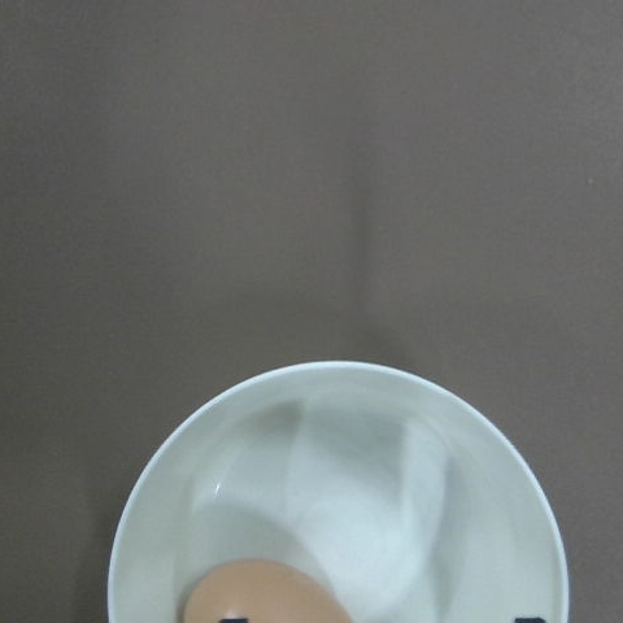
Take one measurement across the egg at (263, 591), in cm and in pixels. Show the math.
Physical size ≈ 4.3 cm
Edge pixels: (191, 591), (327, 591)
Size in pixels = 327 - 191 = 136 px
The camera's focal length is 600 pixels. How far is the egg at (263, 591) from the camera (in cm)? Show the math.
Depth = focal length · physical size / size in pixels = 600 · 4.3 / 136 = 19.0 cm
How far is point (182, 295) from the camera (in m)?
0.207
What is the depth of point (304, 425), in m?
0.202
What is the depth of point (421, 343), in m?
0.207
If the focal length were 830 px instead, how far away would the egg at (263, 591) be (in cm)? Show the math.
Depth = focal length · physical size / size in pixels = 830 · 4.3 / 136 = 26.2 cm
